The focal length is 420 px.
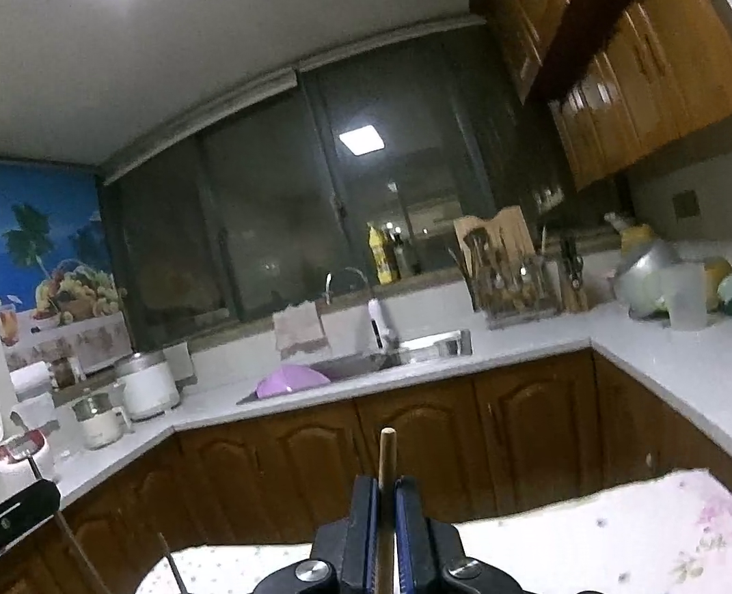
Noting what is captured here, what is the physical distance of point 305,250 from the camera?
199.0 cm

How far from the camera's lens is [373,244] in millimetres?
1745

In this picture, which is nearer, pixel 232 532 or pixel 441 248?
pixel 232 532

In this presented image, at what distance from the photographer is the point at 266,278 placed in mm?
2047

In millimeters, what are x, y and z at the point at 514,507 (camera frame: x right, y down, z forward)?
(470, 646, 1141)

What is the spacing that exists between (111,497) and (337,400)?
2.585 feet

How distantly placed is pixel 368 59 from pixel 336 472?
6.125ft

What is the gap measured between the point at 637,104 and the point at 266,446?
153.3cm

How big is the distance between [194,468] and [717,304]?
1.810 metres

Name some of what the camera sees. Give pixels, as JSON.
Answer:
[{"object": "wooden chopstick", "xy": [387, 457]}]

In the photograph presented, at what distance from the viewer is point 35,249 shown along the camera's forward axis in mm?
1621

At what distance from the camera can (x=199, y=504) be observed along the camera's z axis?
137.4 cm

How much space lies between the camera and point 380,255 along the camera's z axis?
68.50 inches

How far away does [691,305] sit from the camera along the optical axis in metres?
0.830

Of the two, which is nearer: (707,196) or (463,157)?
(707,196)

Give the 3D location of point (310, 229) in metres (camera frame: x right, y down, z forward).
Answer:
(-0.261, -0.324, 1.984)

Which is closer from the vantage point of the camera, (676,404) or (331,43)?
(676,404)

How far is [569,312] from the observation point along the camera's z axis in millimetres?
1445
